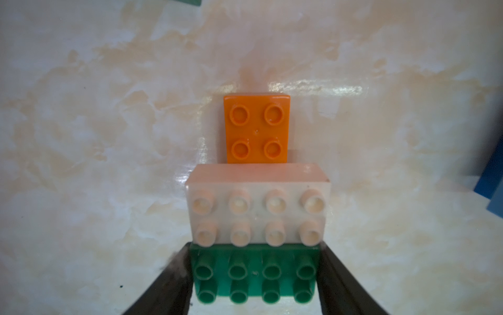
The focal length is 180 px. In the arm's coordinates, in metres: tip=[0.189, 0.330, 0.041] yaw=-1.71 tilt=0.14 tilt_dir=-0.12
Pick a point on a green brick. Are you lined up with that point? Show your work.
Green brick: pixel (262, 270)
Where the gripper would land: (252, 254)
Error right in the image ≈ 0.005 m
Error up in the image ≈ 0.011 m (measured parallel to the ground, though from here the point appears below the landing spot)
Image right, in the arm's axes = (cos(yaw), sin(yaw)) = (cos(-1.71), sin(-1.71)) = (-0.139, -0.990)
Image up, in the arm's axes = (-sin(yaw), cos(yaw)) = (0.990, -0.139)
Move = error right × image right + error up × image up = 0.005 × (-0.139, -0.990) + 0.011 × (0.990, -0.139) = (0.010, -0.006) m
Goal = tip + move = (0.189, 0.330) + (0.010, -0.006) = (0.199, 0.324) m
Length of the move = √(0.010² + (-0.006)²) = 0.012 m
Lined up (within 0.02 m)? 0.012 < 0.02, so yes
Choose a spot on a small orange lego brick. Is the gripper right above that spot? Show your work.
Small orange lego brick: pixel (257, 115)
Where the gripper would land: (252, 254)
Error right in the image ≈ 0.002 m
Error up in the image ≈ 0.068 m
Image right, in the arm's axes = (cos(yaw), sin(yaw)) = (cos(-1.71), sin(-1.71)) = (-0.139, -0.990)
Image up, in the arm's axes = (-sin(yaw), cos(yaw)) = (0.990, -0.139)
Move = error right × image right + error up × image up = 0.002 × (-0.139, -0.990) + 0.068 × (0.990, -0.139) = (0.067, -0.011) m
Goal = tip + move = (0.189, 0.330) + (0.067, -0.011) = (0.256, 0.319) m
Length of the move = √(0.067² + (-0.011)²) = 0.068 m
Lined up (within 0.02 m)? 0.068 ≥ 0.02, so no
